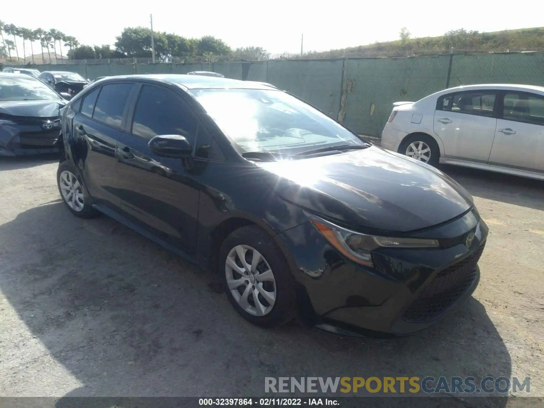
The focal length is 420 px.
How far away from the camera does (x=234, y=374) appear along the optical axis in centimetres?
250

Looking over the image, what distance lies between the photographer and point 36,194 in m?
5.97

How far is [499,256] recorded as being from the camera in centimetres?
407

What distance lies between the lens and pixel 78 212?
4938mm

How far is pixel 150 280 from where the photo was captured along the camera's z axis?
3.61 metres

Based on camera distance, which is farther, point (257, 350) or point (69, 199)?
point (69, 199)

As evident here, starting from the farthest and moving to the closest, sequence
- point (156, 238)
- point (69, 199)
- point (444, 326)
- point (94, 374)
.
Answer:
point (69, 199), point (156, 238), point (444, 326), point (94, 374)

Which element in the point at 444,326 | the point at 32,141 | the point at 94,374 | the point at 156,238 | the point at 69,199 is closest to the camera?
the point at 94,374

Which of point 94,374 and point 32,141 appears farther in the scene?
point 32,141

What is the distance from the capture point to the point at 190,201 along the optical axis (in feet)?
10.5

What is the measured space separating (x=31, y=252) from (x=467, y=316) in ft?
12.9

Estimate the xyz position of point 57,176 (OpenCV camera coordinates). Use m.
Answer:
(-2.62, -0.33, 5.15)

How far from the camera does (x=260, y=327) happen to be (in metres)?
2.89

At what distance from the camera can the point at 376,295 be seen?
2.35 m

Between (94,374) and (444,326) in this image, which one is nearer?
(94,374)

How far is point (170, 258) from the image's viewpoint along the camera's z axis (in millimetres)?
4000

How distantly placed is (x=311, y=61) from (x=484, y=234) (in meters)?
10.3

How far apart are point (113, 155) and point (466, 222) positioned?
306 centimetres

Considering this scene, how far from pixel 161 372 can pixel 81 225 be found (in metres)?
2.85

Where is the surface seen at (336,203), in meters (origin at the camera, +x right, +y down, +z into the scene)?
(0.38, 0.00, 2.51)

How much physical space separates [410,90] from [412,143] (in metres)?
3.58

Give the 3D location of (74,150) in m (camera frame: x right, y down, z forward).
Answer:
(-2.21, -0.59, 4.71)

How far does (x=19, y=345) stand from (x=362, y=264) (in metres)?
2.25
